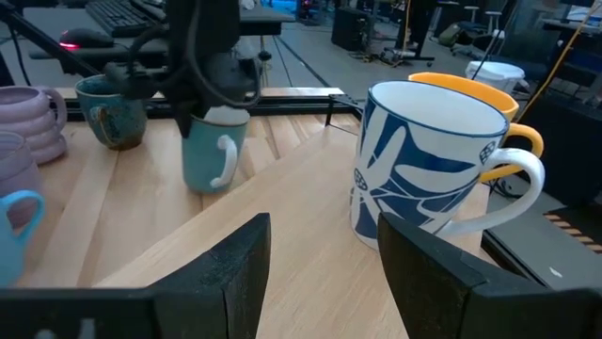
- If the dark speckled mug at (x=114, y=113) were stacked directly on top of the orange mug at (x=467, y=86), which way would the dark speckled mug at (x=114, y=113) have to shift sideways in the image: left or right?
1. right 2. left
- 1
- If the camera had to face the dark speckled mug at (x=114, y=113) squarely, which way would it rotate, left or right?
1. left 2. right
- 1
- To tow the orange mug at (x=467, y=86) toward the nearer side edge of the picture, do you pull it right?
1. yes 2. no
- 1
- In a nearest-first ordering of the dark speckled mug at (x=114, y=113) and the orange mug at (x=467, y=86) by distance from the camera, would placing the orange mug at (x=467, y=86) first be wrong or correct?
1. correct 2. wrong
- 1
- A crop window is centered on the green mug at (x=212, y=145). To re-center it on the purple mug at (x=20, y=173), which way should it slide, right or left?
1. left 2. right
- 1
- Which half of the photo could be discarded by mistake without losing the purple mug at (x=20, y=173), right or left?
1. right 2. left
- 1
